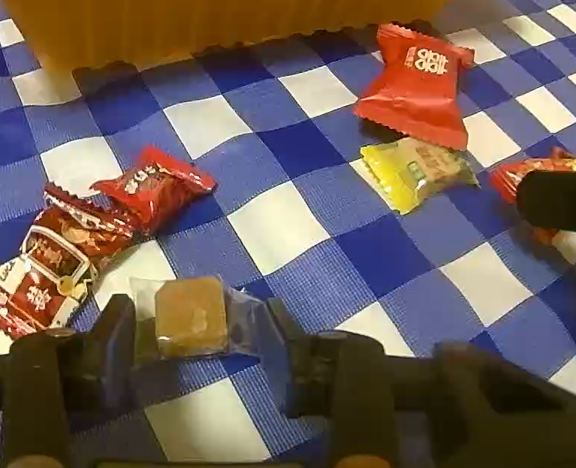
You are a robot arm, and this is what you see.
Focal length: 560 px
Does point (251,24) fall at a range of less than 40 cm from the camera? yep
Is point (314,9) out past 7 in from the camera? yep
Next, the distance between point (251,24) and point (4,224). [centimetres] My estimate is 14.3 cm.
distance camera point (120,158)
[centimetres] Approximately 21.0 cm.
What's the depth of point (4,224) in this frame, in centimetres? Close to 18.4 cm.
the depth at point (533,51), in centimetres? 30.0 cm.
